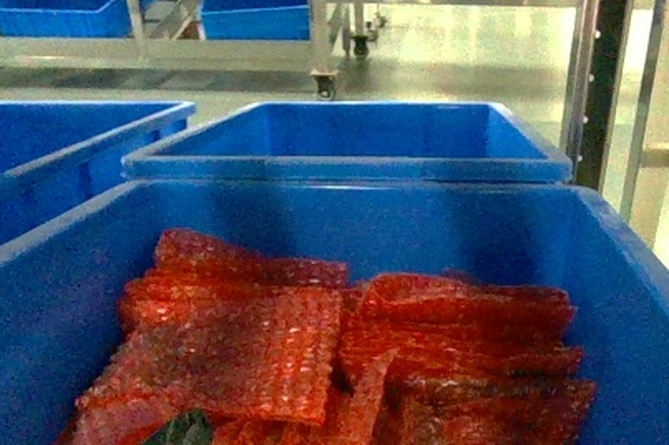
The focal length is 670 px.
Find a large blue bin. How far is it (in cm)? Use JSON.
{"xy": [449, 141], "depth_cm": 94.8}
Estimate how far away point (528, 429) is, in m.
0.400
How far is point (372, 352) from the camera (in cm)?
40.1
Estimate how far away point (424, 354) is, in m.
0.400
